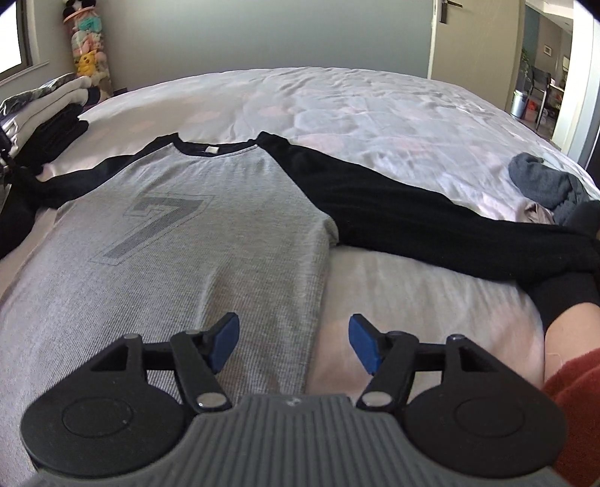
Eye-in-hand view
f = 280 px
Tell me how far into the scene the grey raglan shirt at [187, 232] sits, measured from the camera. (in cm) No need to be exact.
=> About 25cm.
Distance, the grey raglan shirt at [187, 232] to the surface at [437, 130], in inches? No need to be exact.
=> I'd say 19in.
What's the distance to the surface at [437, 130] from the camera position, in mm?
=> Roughly 459mm from the viewpoint.
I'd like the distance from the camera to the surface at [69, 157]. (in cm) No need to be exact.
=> About 45cm.
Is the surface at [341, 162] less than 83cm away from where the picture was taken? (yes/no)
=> yes
